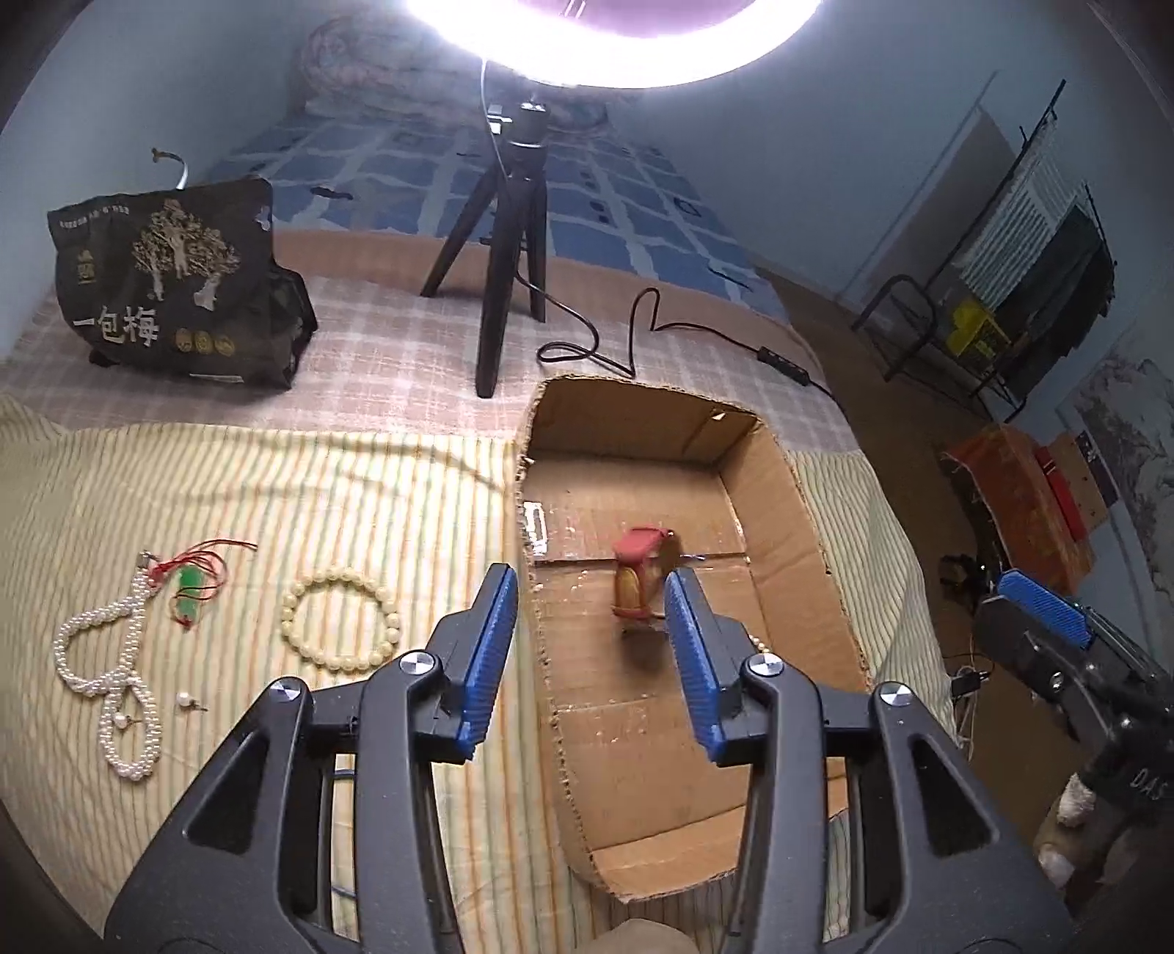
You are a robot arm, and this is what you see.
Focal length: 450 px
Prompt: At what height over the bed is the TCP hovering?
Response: 11.3 centimetres

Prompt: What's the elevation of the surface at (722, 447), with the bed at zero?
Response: 2.6 centimetres

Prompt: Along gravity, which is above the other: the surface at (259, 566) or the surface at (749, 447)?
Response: The surface at (749, 447)

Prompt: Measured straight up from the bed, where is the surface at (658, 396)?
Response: 5.8 centimetres

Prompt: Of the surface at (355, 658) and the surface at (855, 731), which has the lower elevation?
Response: The surface at (355, 658)

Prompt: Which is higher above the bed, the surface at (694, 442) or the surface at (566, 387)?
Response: The surface at (566, 387)

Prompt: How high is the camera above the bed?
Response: 23.1 centimetres

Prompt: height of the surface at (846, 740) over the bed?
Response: 17.0 centimetres

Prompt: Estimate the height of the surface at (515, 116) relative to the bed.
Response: 17.9 centimetres

